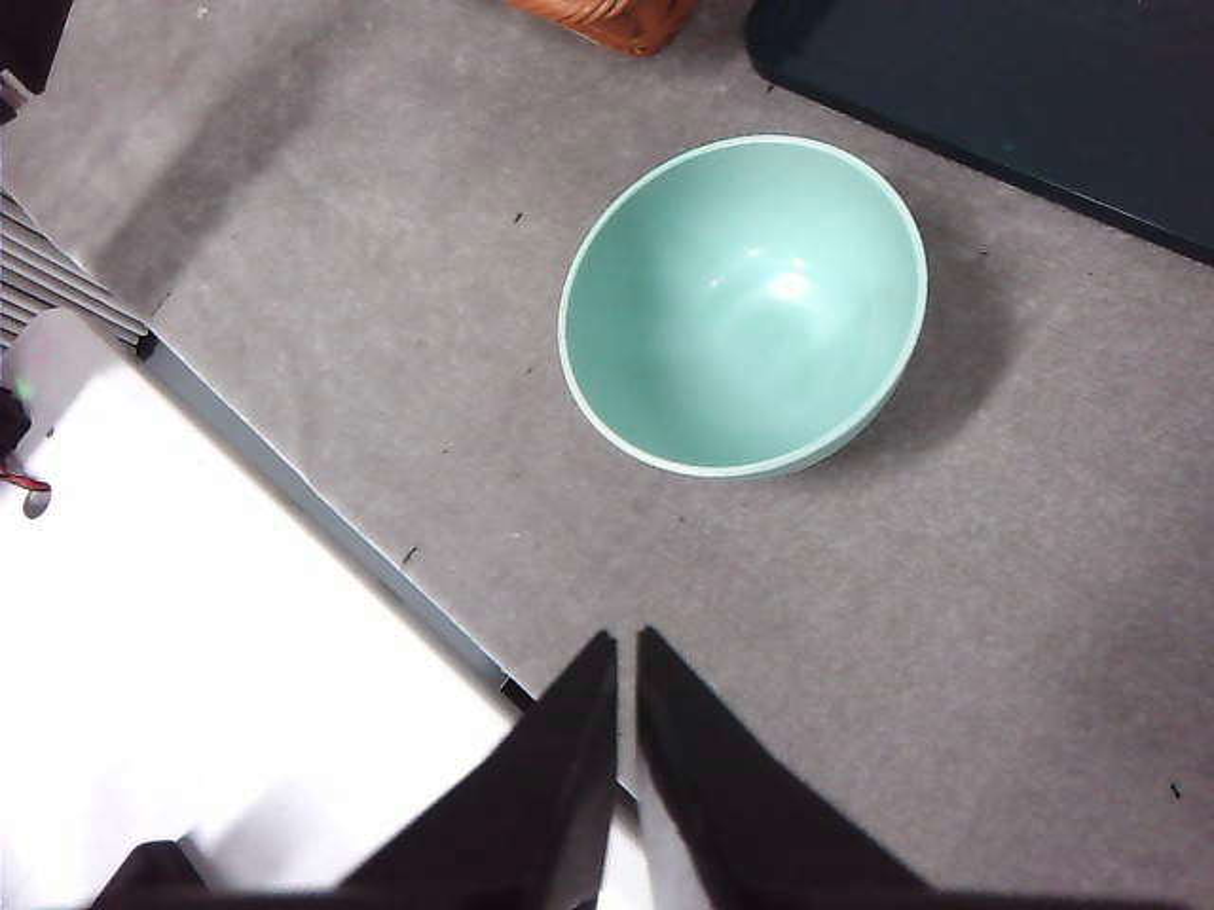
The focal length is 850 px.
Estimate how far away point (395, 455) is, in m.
0.373
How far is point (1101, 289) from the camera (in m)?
0.289
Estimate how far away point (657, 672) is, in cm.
10.5
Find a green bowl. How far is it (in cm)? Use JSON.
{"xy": [744, 306], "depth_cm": 33.2}
